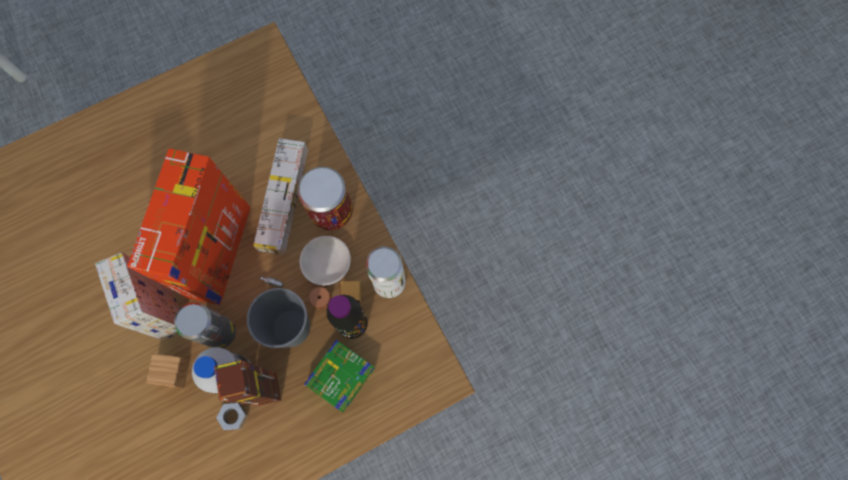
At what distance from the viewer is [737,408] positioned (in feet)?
5.372

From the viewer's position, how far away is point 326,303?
108.5 centimetres

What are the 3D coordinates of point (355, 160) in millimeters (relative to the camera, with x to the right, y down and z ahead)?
(-186, -216, 1826)

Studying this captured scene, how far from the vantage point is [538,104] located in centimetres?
186.4

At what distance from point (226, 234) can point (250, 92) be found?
0.966 ft

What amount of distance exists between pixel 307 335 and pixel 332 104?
3.143ft

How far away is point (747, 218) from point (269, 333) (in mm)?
1317

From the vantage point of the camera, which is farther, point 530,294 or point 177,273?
point 530,294

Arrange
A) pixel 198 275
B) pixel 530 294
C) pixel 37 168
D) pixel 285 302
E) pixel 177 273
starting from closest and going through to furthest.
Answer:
1. pixel 177 273
2. pixel 198 275
3. pixel 285 302
4. pixel 37 168
5. pixel 530 294

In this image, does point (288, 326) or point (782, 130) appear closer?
point (288, 326)

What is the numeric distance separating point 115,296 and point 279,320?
0.256 metres

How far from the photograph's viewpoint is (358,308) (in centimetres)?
98.0

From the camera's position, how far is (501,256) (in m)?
1.748

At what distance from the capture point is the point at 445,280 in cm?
173.3

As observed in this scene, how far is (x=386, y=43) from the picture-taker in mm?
1922

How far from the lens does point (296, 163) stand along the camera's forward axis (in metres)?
1.132

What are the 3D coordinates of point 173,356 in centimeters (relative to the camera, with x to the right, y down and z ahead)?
(-38.6, 18.0, 103.7)
